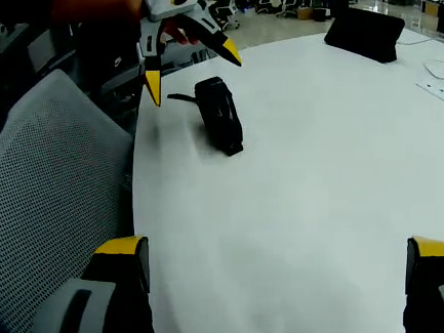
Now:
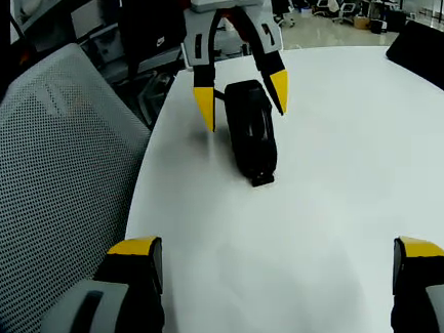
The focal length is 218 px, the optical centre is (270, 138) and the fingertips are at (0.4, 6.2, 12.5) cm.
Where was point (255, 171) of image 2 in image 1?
[227, 144]
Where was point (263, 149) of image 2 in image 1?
[230, 126]
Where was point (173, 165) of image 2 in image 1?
[160, 156]
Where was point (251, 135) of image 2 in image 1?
[221, 115]
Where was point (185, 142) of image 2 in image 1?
[166, 137]
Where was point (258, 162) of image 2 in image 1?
[229, 137]
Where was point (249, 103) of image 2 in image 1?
[215, 93]
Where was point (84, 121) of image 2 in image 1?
[76, 136]
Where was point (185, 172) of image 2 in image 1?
[170, 158]
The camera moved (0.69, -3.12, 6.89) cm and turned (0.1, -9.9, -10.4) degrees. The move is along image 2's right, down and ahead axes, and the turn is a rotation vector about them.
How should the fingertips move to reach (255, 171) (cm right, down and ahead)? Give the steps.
Same point in image 1: (227, 144)
Lens distortion: small
Without the rotation = (227, 144) rotated by (-0.1, 9.9, 10.4) degrees = (265, 140)
Shift in y = 140 - 171 = -31 px
Pixels from centre = 140 - 138 = 2 px
Depth = (focal length · move down - pixels from centre · move ahead) / shift = (218 · (-3.12) - 2 · 6.89) / (-31) = (-680.16 - 13.78) / (-31) = -693.94 / (-31) = 22.4 cm
Right of the camera = (x - centre x) · depth / focal length = (255 - 270) · 22.4 / 218 = -1.5 cm
Down from the camera = (y - centre y) · depth / focal length = (171 - 138) · 22.4 / 218 = 3.4 cm
Offset = (right, down, depth) - fingertips = (-1.5, 3.4, 22.4) - (0.4, 6.2, 12.5) = (-1.9, -2.8, 9.9) cm
Between the fingers? no
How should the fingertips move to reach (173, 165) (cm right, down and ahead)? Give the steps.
Same point in image 1: (160, 156)
Lens distortion: too large to triangulate
Depth ≈ 25.9 cm
Right of the camera ≈ -12.4 cm
Down from the camera ≈ 3.4 cm
Offset = (right, down, depth) - fingertips = (-12.4, 3.4, 25.9) - (0.4, 6.2, 12.5) = (-12.8, -2.8, 13.4) cm
Between the fingers? no
